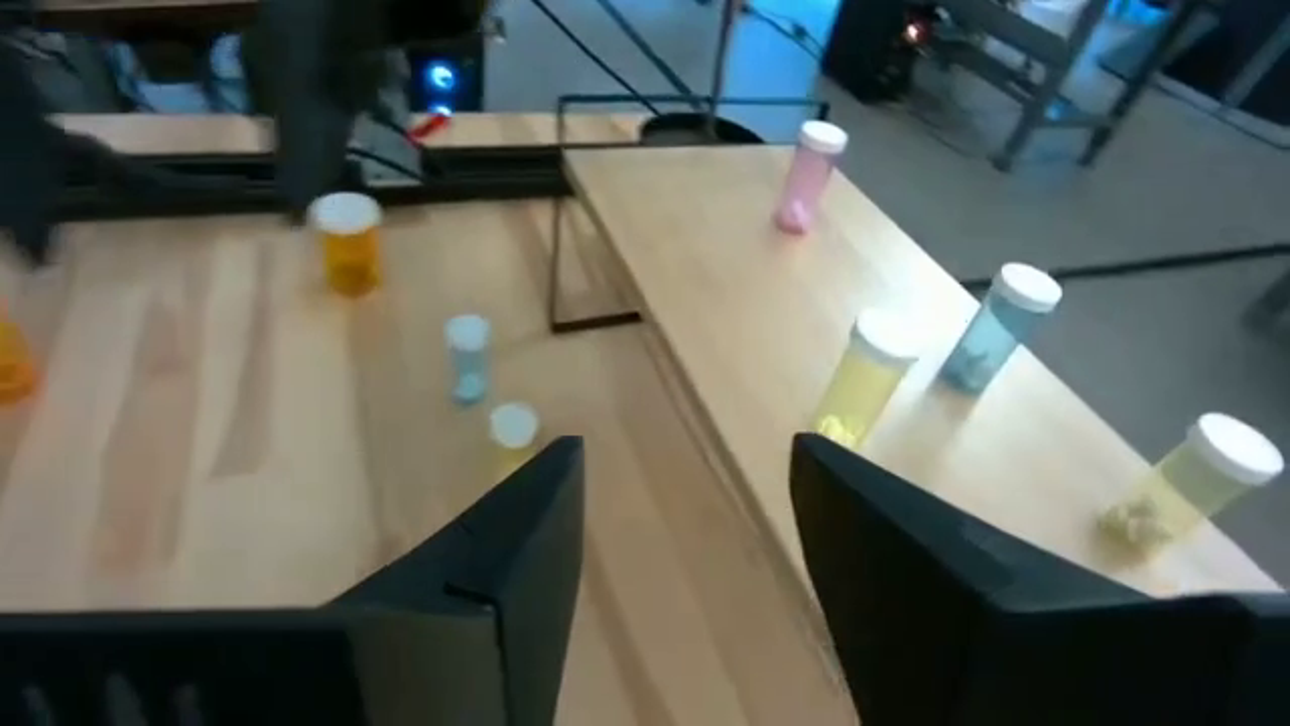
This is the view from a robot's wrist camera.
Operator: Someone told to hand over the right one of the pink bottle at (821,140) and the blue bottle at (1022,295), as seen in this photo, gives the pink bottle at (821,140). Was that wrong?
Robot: yes
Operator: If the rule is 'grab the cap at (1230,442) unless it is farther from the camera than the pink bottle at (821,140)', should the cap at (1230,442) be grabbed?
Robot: yes
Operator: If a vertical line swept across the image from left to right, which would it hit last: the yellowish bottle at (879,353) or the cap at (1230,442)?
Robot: the cap
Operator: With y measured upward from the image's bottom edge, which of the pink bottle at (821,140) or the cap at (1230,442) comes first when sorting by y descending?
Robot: the pink bottle
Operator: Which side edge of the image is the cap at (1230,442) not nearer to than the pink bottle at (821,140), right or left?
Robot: left
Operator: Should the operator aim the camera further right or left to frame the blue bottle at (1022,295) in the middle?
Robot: right
